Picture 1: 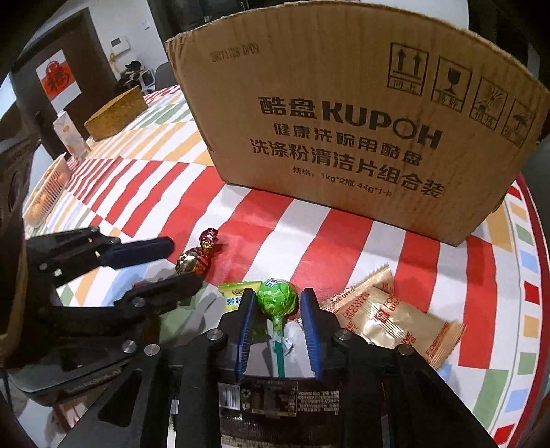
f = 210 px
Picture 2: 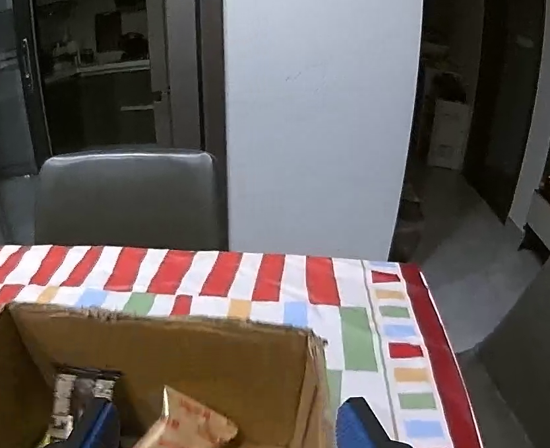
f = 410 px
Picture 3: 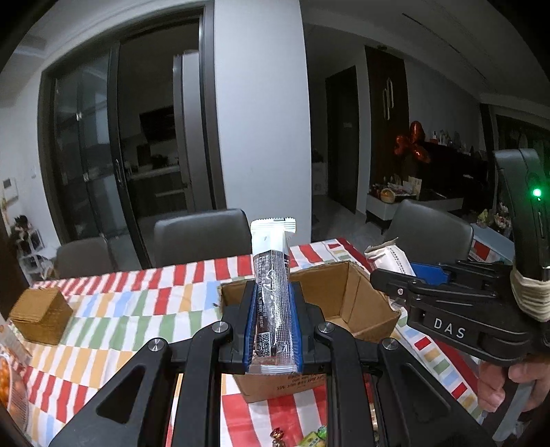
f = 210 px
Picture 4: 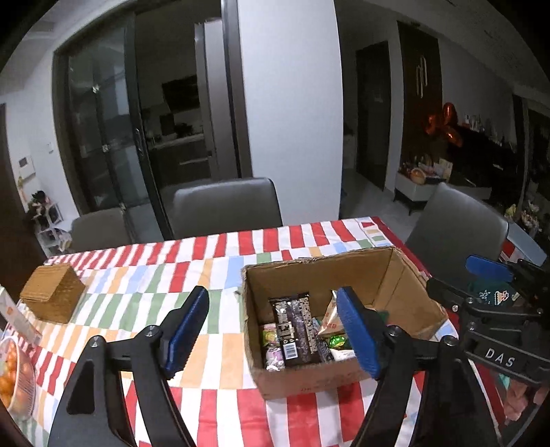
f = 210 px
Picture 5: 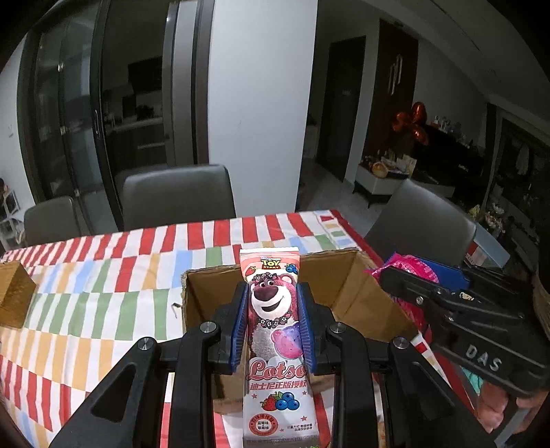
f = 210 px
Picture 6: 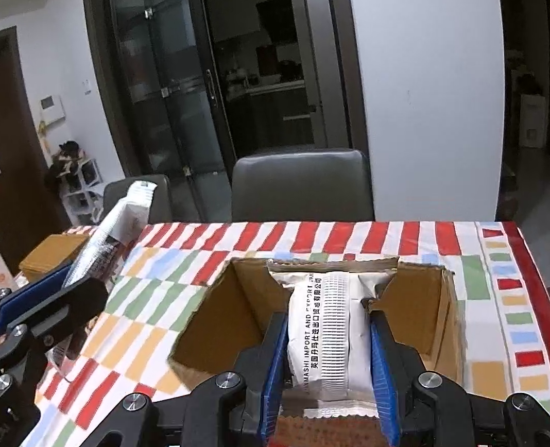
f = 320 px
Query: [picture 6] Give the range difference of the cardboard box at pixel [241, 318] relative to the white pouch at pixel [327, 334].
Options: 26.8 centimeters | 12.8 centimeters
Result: 26.8 centimeters
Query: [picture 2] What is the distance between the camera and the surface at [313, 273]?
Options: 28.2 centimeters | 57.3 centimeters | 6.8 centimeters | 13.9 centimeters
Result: 57.3 centimeters
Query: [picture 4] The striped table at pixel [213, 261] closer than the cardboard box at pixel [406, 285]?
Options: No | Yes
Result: No
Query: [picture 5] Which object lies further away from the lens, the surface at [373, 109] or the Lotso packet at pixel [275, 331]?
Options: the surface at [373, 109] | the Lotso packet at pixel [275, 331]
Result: the surface at [373, 109]
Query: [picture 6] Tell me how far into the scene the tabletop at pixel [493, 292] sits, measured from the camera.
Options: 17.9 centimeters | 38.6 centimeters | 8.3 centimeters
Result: 38.6 centimeters
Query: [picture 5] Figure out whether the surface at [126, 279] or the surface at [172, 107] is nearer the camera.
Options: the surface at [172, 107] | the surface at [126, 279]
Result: the surface at [126, 279]
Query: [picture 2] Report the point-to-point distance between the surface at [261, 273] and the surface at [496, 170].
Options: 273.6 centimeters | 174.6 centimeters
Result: 273.6 centimeters
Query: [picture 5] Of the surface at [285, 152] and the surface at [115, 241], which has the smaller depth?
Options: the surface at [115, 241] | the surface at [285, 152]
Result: the surface at [115, 241]
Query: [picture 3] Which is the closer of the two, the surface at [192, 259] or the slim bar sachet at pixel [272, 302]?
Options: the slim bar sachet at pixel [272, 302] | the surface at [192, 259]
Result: the slim bar sachet at pixel [272, 302]
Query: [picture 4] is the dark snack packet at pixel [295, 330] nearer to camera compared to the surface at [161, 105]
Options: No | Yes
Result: Yes
